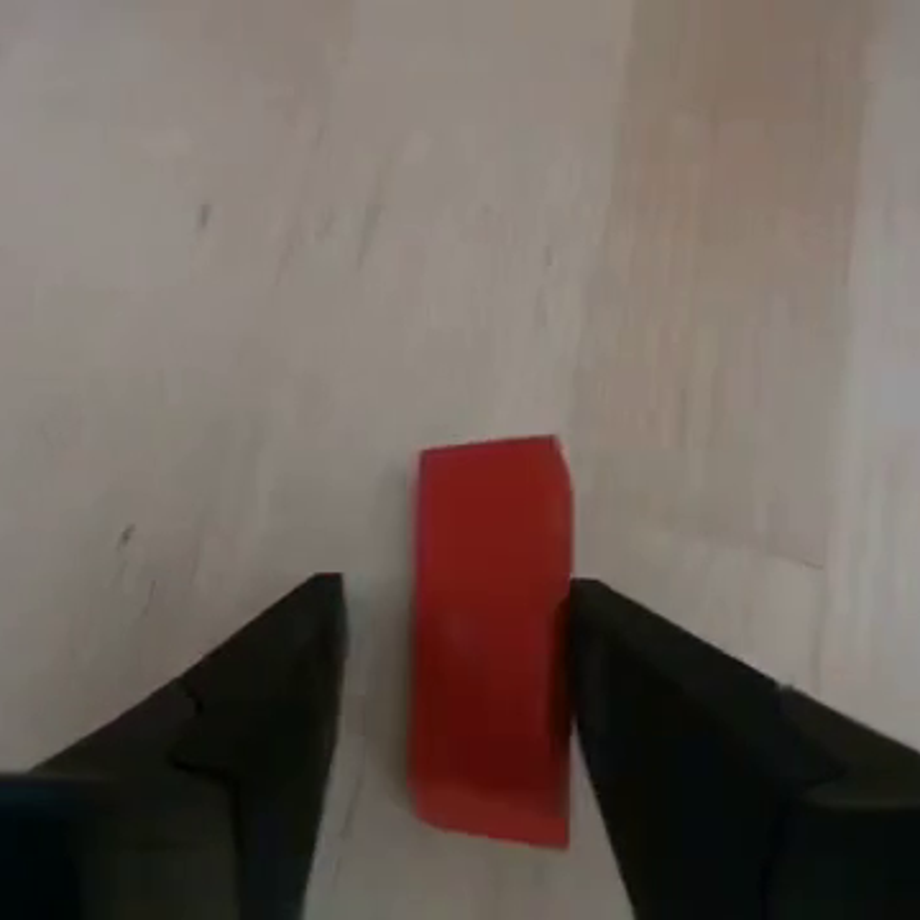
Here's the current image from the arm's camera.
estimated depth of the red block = 10 cm
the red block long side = 5 cm
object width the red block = 2 cm
